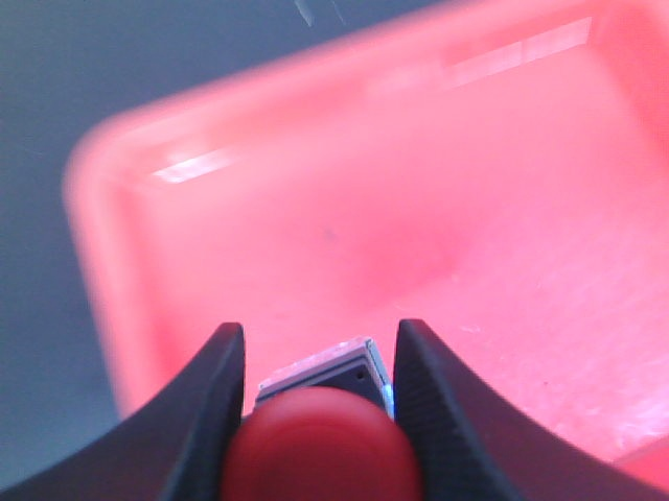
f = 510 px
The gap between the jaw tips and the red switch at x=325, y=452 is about 1.5 in.
